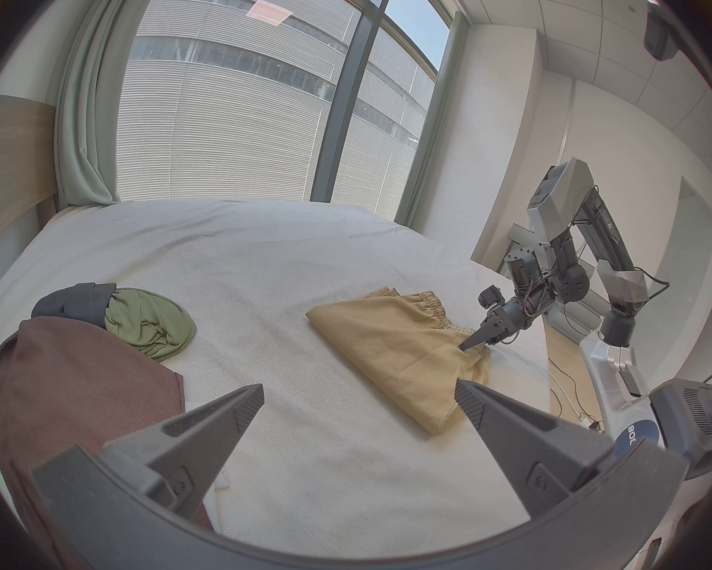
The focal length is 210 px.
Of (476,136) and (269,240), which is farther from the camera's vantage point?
(476,136)

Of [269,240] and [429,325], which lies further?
[269,240]

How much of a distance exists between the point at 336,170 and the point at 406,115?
3.063ft

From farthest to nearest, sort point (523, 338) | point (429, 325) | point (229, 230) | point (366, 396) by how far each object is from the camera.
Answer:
point (229, 230) > point (523, 338) > point (429, 325) > point (366, 396)

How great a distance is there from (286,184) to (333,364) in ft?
4.548

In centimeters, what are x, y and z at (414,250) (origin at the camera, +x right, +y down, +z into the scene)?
(25.2, -14.9, 86.6)

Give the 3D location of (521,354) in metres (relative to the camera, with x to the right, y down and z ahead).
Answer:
(0.394, 0.167, 0.392)

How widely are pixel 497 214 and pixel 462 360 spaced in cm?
216.6

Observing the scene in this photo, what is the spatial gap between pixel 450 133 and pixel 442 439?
2336 mm

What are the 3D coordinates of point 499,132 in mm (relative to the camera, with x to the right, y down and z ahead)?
(1299, -1375, 1349)

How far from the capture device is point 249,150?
0.991m

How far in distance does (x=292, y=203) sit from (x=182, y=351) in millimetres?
1117

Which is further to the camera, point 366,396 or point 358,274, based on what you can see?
point 358,274

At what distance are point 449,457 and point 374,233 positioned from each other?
2.910 ft

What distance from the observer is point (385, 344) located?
272mm

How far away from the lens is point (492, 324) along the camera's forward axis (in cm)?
28.0

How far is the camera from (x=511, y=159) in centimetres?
139.1

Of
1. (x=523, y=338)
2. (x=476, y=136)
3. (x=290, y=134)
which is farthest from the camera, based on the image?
(x=476, y=136)

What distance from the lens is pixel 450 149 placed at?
166.9 cm

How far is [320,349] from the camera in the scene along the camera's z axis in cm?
28.3

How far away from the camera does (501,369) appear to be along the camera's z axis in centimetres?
33.4

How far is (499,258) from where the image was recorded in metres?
2.088

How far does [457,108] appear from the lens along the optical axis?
148.8 centimetres
